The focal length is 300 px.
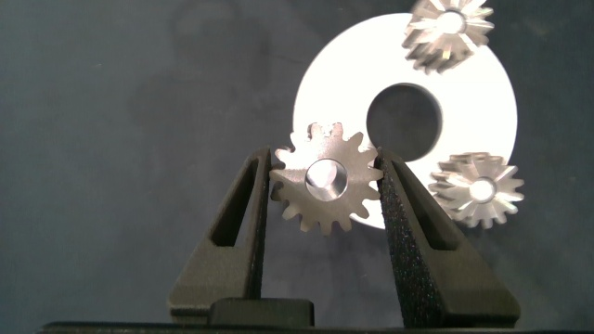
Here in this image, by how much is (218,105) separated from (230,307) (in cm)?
16.4

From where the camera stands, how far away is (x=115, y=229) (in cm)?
21.1

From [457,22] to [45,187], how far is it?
287mm

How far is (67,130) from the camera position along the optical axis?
0.689ft

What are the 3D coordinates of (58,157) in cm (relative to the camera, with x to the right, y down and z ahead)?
(-16.9, -0.7, 21.1)

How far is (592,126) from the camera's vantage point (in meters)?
0.192

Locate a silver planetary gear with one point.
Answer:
(324, 189)

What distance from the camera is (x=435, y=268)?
0.234ft

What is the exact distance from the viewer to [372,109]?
199mm

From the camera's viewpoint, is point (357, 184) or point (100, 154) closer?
point (357, 184)

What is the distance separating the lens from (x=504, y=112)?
190 mm

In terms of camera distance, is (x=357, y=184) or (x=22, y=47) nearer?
(x=357, y=184)

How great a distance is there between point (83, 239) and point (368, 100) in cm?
21.9

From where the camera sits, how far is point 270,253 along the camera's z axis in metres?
0.206

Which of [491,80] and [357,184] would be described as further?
[491,80]

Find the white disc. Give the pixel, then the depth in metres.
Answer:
(483, 121), 0.191 metres

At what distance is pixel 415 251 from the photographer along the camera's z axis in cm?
7.9

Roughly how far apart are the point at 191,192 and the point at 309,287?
4.09 inches

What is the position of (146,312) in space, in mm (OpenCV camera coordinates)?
(-107, 103, 211)
